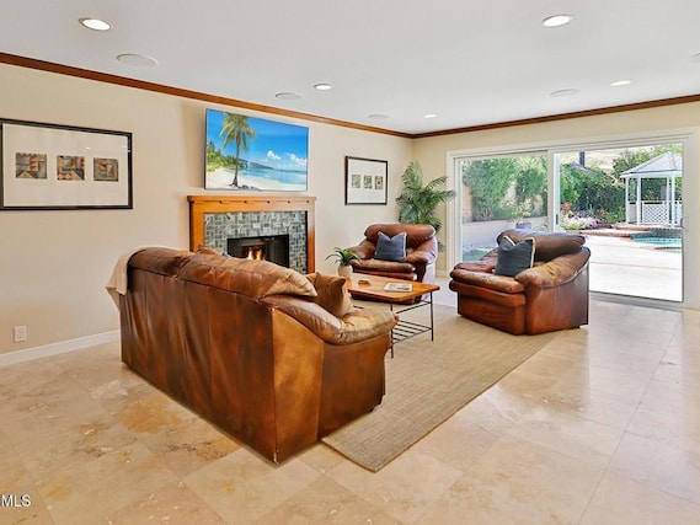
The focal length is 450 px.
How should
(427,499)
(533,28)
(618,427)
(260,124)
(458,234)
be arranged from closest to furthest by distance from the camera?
(427,499), (618,427), (533,28), (260,124), (458,234)

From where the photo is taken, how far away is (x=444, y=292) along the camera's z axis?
20.8 feet

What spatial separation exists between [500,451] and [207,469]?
4.72ft

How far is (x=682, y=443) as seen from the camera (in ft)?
7.82

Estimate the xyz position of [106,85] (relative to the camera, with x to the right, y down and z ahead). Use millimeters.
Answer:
(-2153, -1566, 3940)

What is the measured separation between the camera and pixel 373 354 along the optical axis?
260 cm

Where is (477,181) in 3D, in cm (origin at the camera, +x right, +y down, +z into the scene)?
(199, -127, 714)

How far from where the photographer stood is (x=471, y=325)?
458 cm

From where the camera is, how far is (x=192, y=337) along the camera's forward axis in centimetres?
259

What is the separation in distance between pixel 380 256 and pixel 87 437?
417 cm

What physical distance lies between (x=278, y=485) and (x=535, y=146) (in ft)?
18.9

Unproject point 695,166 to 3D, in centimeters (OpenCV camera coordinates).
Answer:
(382, -106, 516)

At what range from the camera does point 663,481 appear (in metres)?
2.06

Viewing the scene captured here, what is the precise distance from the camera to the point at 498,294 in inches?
171

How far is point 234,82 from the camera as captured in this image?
14.0 feet

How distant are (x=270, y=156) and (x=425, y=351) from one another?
2.90 m

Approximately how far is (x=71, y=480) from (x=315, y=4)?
9.18 feet

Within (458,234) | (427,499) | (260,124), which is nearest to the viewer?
(427,499)

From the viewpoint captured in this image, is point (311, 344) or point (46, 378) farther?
point (46, 378)

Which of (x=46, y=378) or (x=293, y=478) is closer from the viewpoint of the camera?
(x=293, y=478)

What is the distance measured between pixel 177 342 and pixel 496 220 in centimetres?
547

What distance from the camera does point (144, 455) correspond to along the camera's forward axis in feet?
7.34

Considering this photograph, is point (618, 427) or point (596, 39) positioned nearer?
point (618, 427)
